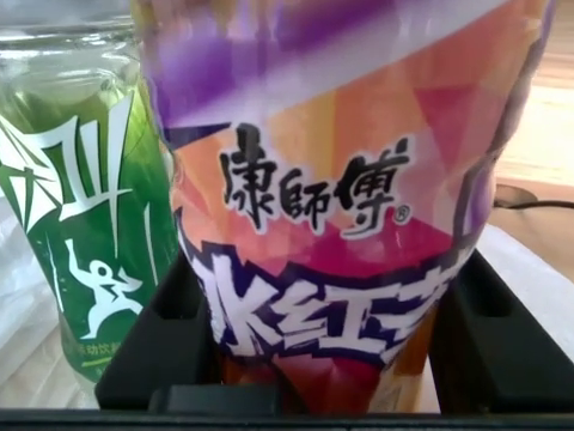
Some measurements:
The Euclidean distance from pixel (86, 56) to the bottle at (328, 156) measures 9.8 cm.
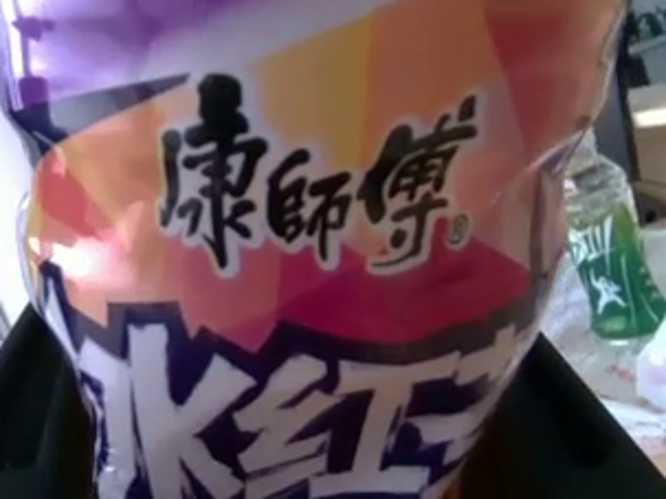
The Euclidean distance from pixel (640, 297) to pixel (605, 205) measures 9.8 cm.
